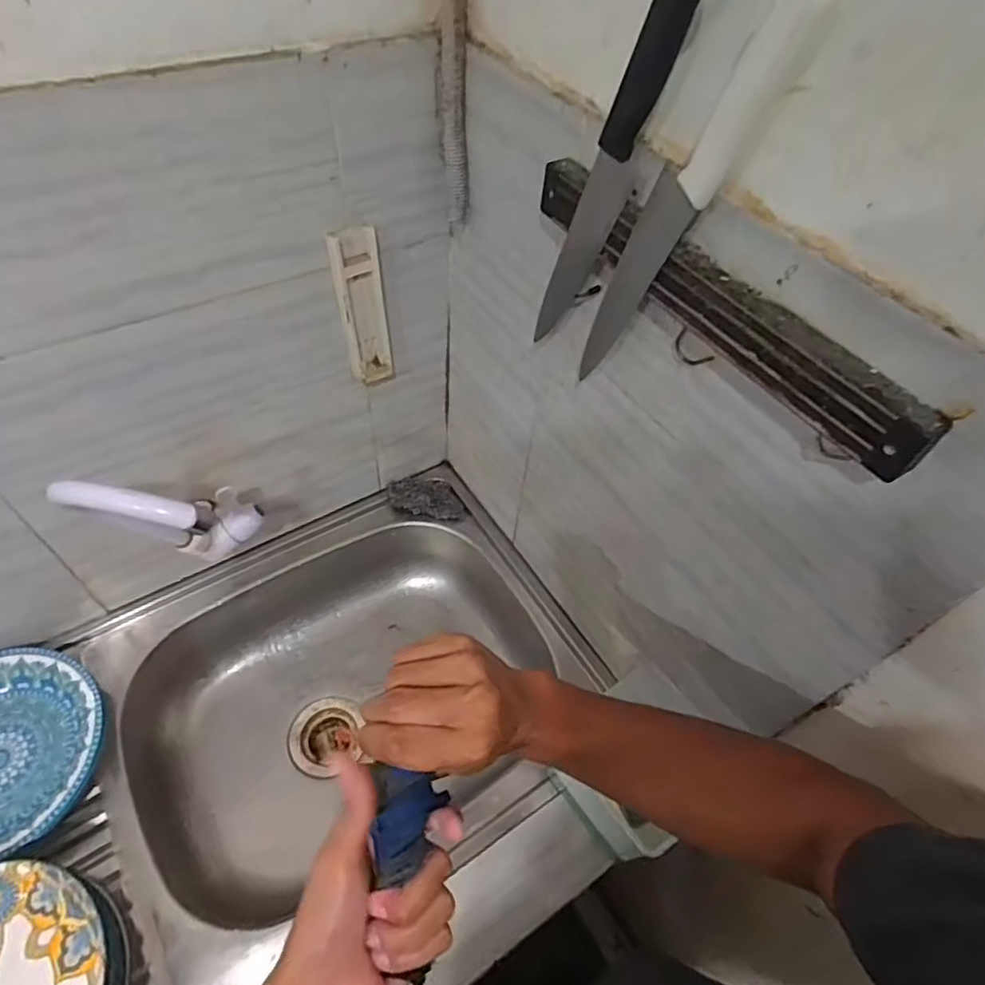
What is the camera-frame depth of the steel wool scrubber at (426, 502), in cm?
92.9
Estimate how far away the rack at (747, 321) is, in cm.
41.1
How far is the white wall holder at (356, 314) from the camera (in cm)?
68.0
